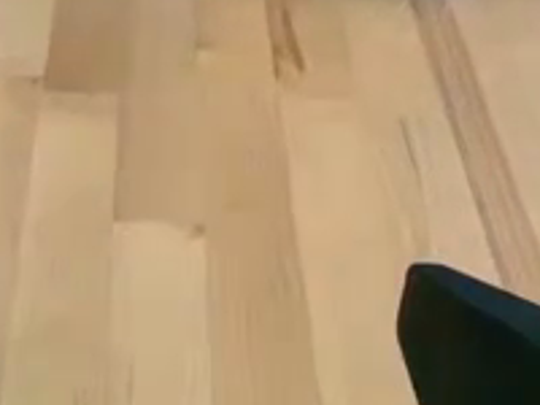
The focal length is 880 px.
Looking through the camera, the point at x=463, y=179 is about 512 millimeters away.
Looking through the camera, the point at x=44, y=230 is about 450 millimeters away.
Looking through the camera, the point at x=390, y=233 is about 480 millimeters away.
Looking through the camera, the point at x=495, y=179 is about 515 millimeters away.
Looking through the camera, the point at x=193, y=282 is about 441 millimeters away.
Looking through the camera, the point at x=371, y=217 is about 485 millimeters away.
